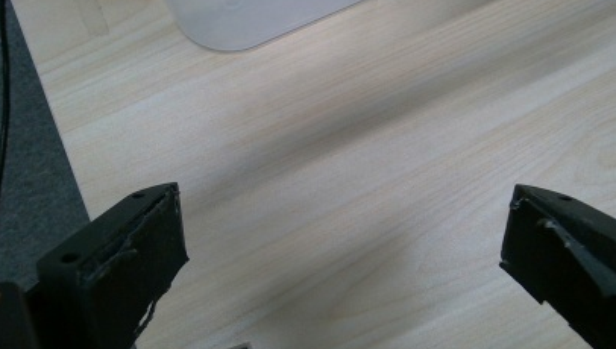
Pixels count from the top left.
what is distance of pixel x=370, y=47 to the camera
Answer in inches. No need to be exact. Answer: 6 in.
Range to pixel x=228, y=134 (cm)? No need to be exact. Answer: 15 cm.
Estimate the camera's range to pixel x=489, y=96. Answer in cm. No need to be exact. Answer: 15 cm.
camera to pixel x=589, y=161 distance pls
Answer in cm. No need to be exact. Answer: 14 cm.
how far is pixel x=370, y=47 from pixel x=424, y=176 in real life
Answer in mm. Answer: 65 mm.
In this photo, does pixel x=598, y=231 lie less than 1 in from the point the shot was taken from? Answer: No.
